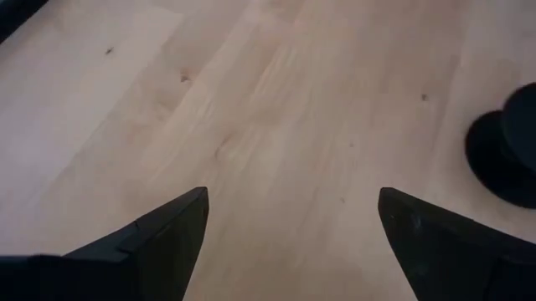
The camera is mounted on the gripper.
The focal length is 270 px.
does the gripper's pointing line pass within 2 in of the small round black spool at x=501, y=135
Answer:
Nope
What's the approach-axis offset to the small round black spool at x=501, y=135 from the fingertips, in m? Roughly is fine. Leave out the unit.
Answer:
0.05
